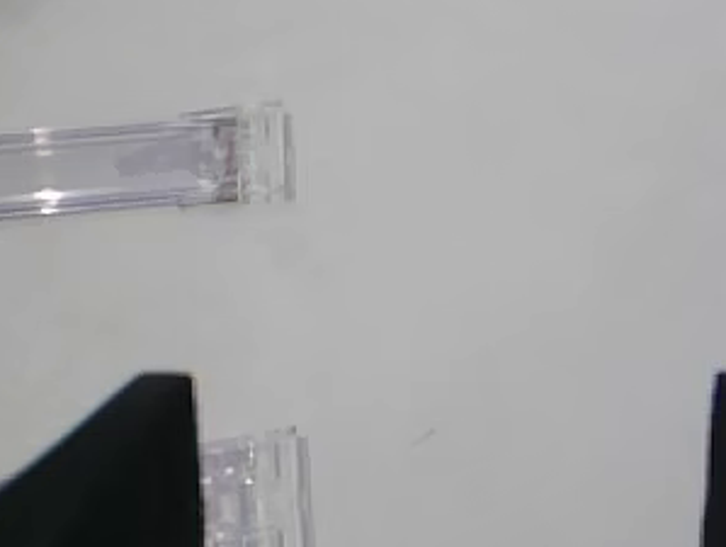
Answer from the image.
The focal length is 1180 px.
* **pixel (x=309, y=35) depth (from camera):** 40.5 cm.
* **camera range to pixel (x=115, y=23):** 40.7 cm.
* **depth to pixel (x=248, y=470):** 31.3 cm.
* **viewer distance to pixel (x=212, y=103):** 38.7 cm.
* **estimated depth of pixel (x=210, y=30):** 40.6 cm.
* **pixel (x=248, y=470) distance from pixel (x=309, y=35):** 16.1 cm.
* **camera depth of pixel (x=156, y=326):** 33.9 cm.
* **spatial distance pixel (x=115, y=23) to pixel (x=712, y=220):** 20.9 cm.
